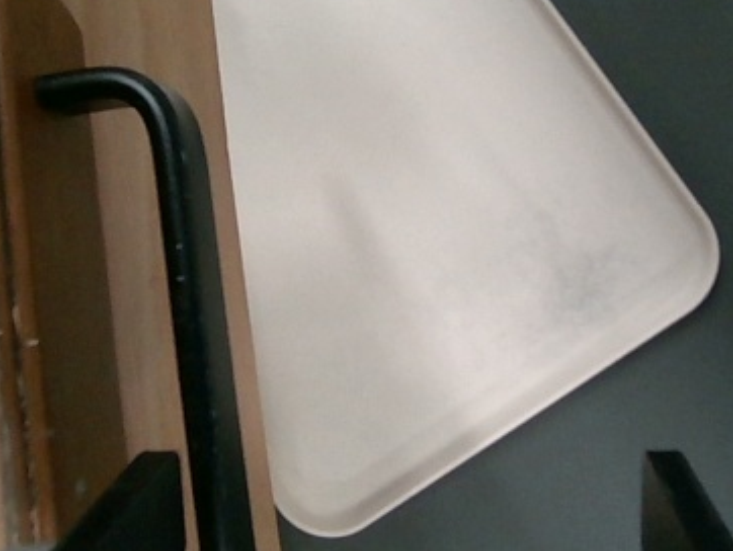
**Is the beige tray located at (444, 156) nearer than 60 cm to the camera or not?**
Yes

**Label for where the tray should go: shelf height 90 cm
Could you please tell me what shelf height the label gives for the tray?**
90 cm

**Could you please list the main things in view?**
Tray, black handle, wooden panel, dark surface

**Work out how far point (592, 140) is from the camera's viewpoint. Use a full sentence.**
The camera's distance to point (592, 140) comes out to 39.2 cm.

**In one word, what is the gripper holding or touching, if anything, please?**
Nothing

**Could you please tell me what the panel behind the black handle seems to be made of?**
Light brown wood

